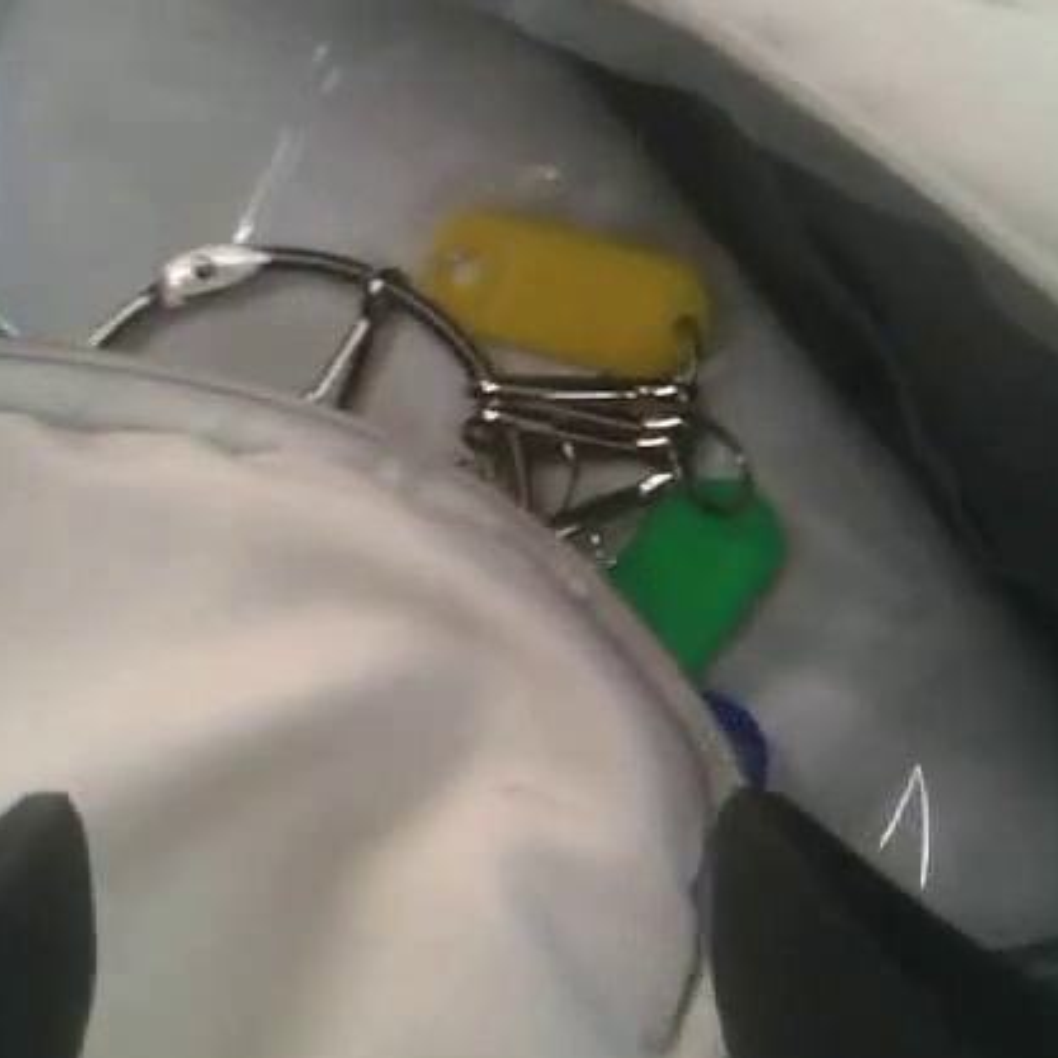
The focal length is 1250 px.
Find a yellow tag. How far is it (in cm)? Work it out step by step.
Position in the image: (569, 285)
Edge pixels: (427, 257), (705, 327)
Size in the image = √((705 - 427)² + (327 - 257)²) = 287 px
True size ≈ 4.6 cm
Distance from the camera = focal length × true size / size in the image = 1250 × 4.6 / 287 = 20.0 cm
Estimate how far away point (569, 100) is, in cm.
20.4
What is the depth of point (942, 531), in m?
0.207
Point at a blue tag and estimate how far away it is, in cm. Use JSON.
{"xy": [734, 737], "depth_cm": 19.9}
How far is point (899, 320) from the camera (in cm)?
18.4
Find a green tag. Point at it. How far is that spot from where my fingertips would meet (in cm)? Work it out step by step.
Where the fingertips would meet: pixel (407, 908), depth ≈ 12.0 cm
Green tag: pixel (698, 572), depth ≈ 20.3 cm
Forward = object depth - fingertip depth = 20.3 - 12.0 = 8.3 cm
Right of the fingertips ≈ 4.8 cm
Down from the fingertips ≈ -3.1 cm
Straight-line distance = √(forward² + right² + down²) = √(8.3² + 4.8² + (-3.1)²) = 10.1 cm
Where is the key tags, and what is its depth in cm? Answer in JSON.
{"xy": [597, 435], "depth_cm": 20.3}
